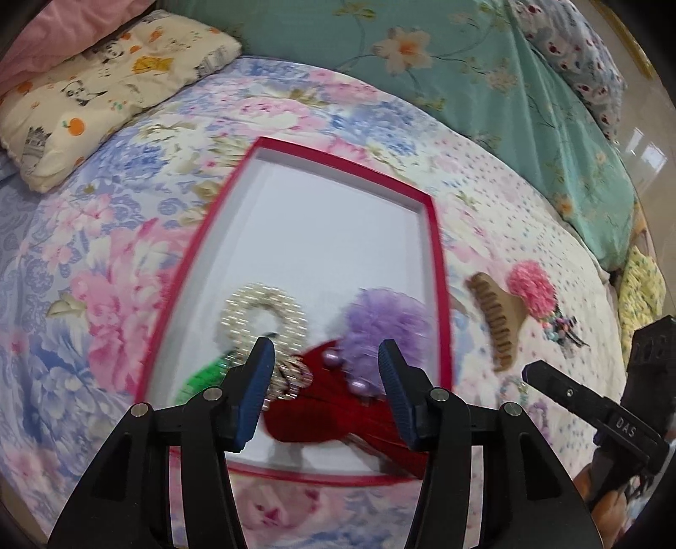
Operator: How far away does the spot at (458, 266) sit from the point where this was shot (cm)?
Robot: 28.4 centimetres or so.
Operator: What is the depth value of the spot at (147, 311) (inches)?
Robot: It's roughly 6.2 inches from the lens.
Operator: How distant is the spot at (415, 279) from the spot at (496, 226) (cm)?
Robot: They're about 27.5 centimetres apart.
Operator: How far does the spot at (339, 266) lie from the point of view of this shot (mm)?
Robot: I'd say 230 millimetres.
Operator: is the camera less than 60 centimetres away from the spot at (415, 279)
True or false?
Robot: true
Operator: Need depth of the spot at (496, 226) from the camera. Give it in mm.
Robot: Roughly 391 millimetres.
